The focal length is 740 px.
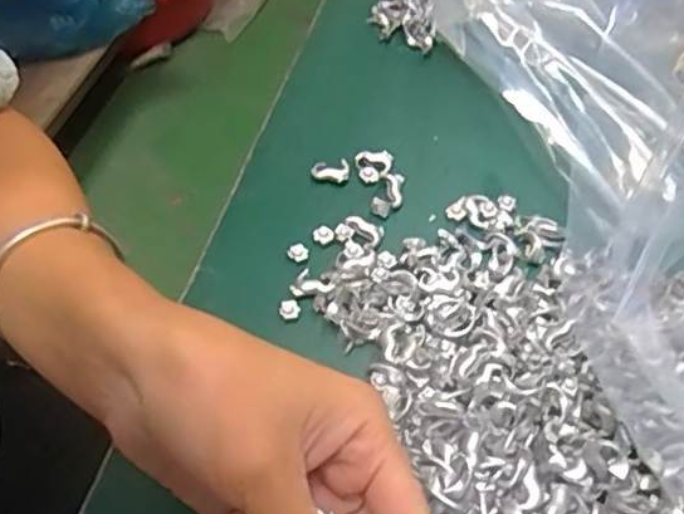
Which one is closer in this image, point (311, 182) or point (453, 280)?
point (453, 280)

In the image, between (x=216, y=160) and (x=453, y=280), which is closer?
(x=453, y=280)

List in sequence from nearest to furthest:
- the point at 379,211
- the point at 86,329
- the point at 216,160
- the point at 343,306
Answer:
the point at 86,329 → the point at 343,306 → the point at 379,211 → the point at 216,160

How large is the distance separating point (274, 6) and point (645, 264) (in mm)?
1458

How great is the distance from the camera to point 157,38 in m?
1.531

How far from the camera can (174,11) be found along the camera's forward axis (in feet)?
5.078

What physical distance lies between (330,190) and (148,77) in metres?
1.241

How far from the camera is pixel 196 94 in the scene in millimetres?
1525

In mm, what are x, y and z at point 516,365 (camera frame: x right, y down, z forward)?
(74, 46, 319)

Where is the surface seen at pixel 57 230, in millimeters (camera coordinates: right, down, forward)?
(-110, -10, 286)

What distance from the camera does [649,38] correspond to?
1.280ft

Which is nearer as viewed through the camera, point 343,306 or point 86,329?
point 86,329

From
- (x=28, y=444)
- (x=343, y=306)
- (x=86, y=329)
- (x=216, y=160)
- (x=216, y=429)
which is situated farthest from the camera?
(x=216, y=160)

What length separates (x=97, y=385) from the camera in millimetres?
241

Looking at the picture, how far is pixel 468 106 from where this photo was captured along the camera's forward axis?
427mm

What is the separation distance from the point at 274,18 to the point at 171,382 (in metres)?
1.514

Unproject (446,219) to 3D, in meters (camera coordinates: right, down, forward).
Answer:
(0.053, -0.019, 0.377)

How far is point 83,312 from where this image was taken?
0.243 m

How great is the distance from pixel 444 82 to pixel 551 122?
0.095 metres

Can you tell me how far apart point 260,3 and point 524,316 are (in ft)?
4.879

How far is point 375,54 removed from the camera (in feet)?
1.513

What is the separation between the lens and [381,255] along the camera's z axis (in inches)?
14.17

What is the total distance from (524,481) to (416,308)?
94 millimetres
